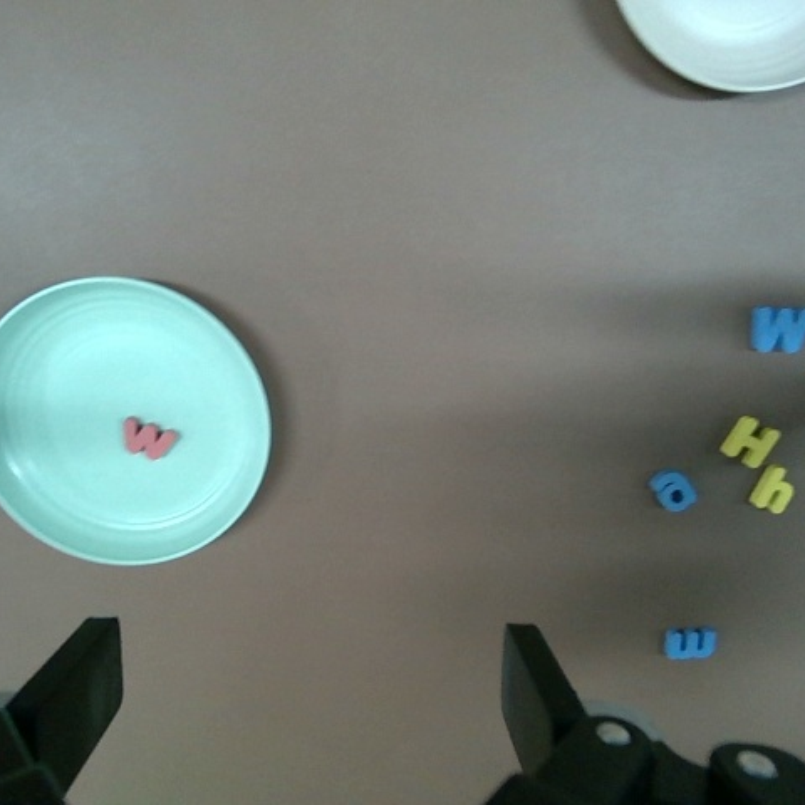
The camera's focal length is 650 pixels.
Quick check: width of the plate at (119, 415)?
Maybe 0.20 meters.
